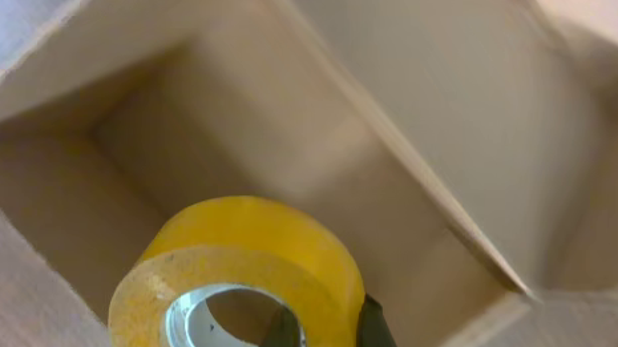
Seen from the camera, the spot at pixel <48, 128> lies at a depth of 22.1 centimeters.
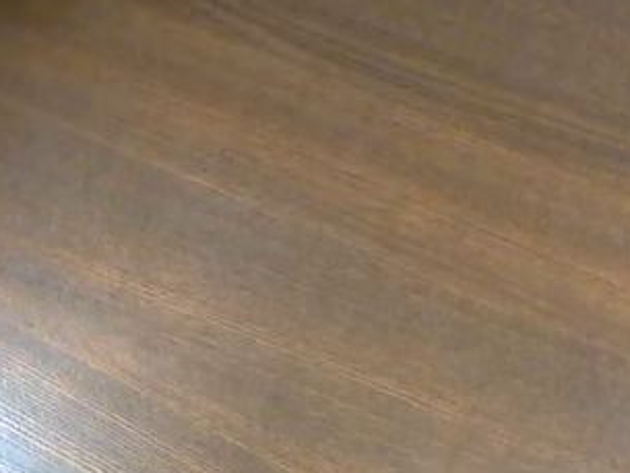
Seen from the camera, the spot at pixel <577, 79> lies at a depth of 41.9 centimeters.
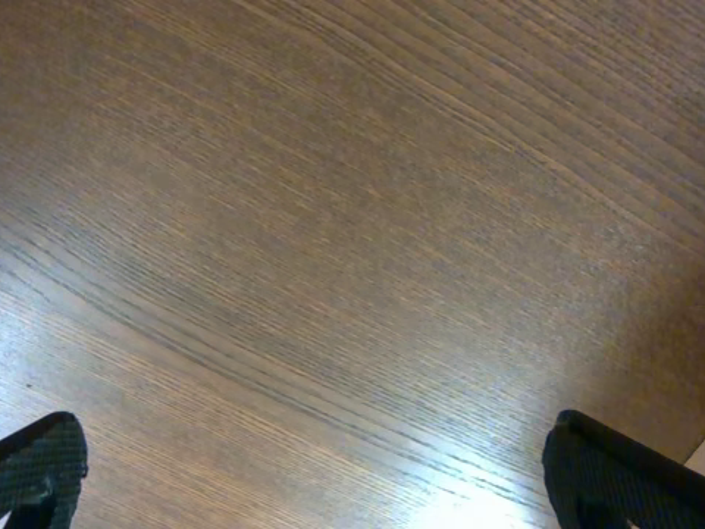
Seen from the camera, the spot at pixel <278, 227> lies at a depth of 22.7 centimeters.
